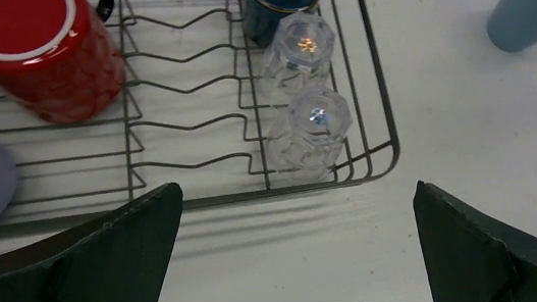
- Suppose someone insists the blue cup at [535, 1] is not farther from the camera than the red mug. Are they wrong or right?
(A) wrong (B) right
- (A) wrong
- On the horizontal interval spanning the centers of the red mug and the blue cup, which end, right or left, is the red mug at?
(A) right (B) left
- (B) left
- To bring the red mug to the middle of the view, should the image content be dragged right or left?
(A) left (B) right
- (B) right
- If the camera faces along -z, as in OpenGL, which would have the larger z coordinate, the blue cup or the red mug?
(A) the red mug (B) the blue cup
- (A) the red mug
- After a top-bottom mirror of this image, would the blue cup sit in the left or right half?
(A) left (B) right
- (B) right
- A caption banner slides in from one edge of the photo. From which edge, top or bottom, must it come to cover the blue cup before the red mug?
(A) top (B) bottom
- (A) top
